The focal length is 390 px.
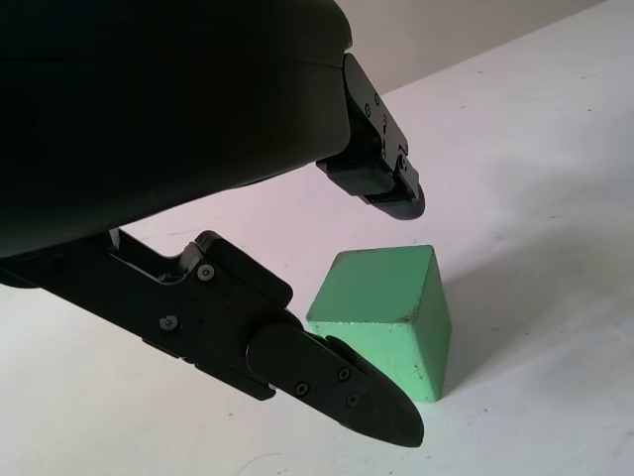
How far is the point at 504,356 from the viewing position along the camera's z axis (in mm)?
163

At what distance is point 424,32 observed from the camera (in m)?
0.427

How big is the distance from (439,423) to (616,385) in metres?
0.065

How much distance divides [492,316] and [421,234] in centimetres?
7.3

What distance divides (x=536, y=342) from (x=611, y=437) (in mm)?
40

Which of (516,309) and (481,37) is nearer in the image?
(516,309)

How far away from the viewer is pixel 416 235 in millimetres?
239

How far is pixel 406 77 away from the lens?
1.489 ft

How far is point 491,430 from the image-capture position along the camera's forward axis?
0.474 feet

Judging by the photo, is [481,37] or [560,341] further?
[481,37]

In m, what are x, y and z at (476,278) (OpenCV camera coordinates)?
(0.082, 0.022, 0.197)

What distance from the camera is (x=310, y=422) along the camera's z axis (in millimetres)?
175

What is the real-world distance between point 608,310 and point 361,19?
1.254 ft

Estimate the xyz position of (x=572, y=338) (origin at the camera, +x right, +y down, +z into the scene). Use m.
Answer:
(0.104, 0.043, 0.157)

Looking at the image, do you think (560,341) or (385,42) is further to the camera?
(385,42)

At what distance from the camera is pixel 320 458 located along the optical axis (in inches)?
6.34

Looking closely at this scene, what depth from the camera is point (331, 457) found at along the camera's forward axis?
6.29 inches

